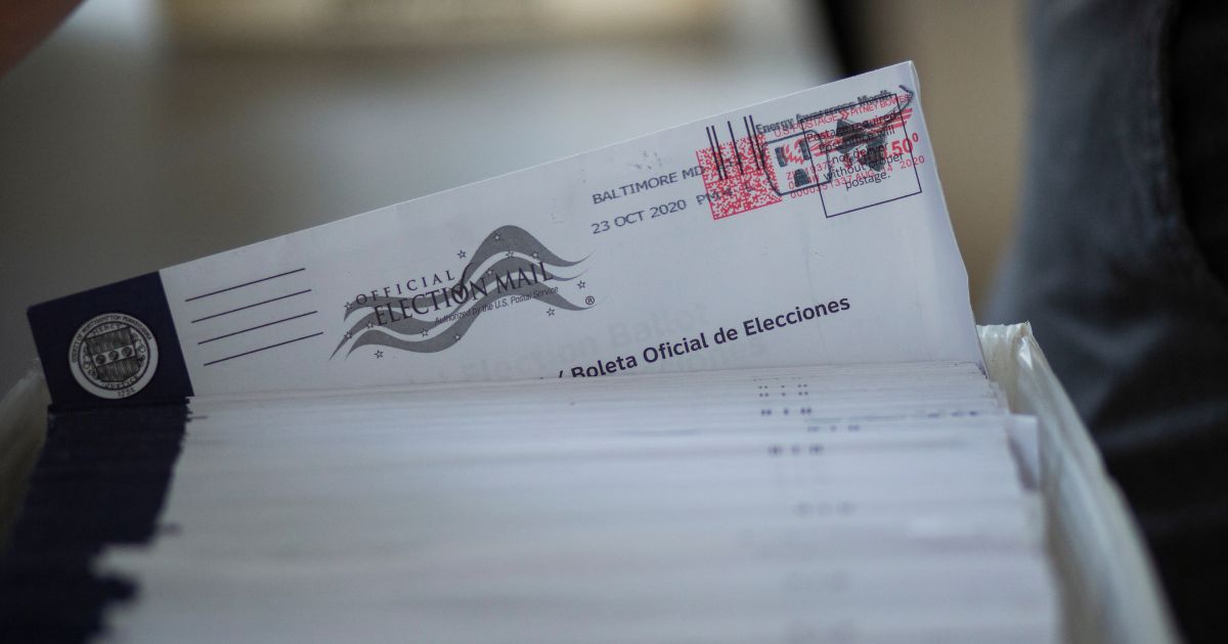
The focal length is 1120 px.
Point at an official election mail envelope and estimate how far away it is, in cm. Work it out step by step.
Location: (566, 270)
Endpoints: (43, 351), (941, 211)
Size in pixels = √((941 − 43)² + (351 − 211)²) = 909 px
True size ≈ 24.3 cm
Distance = focal length × true size / size in pixels = 1120 × 24.3 / 909 = 29.9 cm
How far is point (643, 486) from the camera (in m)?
0.252
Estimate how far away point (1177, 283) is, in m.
0.385
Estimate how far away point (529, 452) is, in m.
0.262
